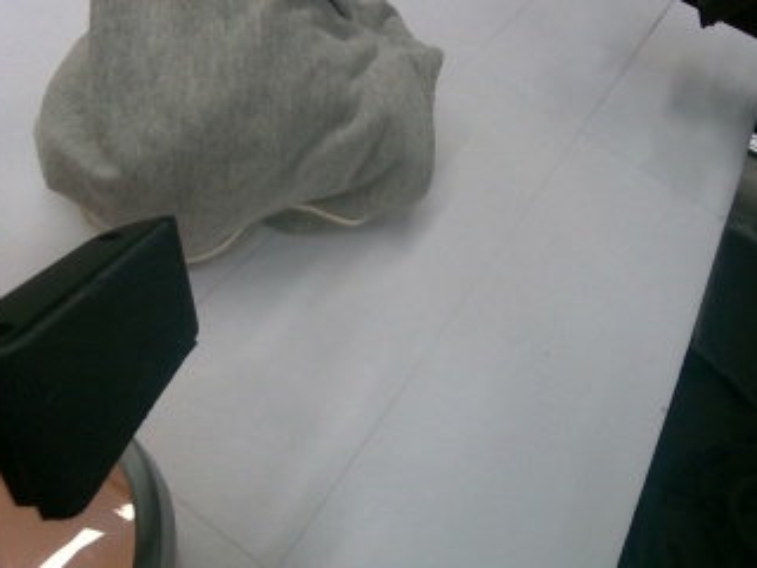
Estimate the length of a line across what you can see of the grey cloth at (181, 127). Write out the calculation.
Real span: about 15.0 cm
Opposite edges: (36, 127), (431, 127)
Span in pixels = 431 - 36 = 395 px
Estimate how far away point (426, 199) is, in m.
0.279
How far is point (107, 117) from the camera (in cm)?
16.7
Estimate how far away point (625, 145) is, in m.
0.344
